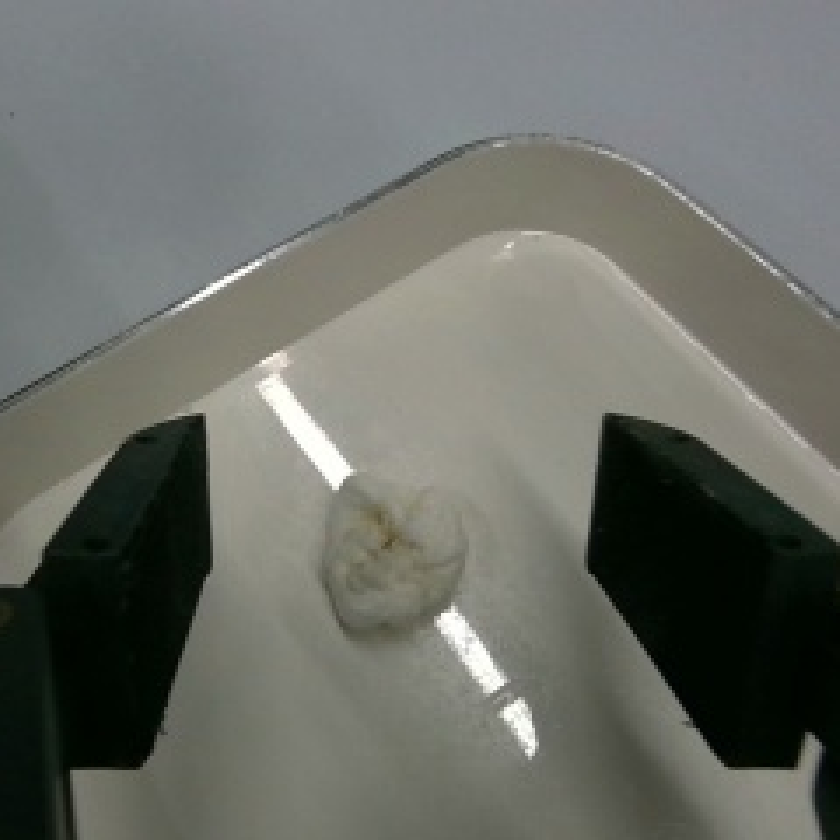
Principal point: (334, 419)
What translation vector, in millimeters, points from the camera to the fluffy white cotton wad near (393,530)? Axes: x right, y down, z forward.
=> (9, 17, 115)
